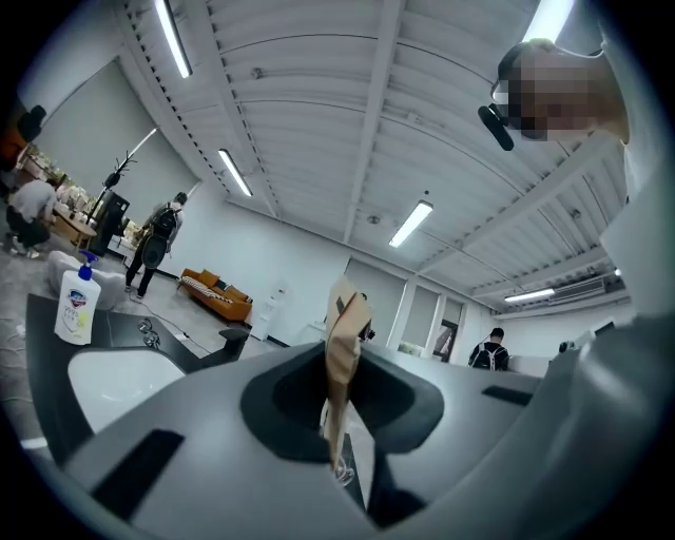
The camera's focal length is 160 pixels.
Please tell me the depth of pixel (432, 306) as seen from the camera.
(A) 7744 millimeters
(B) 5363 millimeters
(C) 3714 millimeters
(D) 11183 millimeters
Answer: C
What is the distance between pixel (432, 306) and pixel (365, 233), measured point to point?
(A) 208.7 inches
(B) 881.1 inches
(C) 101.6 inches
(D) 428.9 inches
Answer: C
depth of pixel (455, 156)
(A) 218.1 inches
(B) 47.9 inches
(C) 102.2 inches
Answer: B
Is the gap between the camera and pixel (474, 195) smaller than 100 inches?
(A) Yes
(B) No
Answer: A
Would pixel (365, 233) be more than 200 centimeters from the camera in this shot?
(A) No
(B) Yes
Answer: B
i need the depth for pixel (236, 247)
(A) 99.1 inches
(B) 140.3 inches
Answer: B
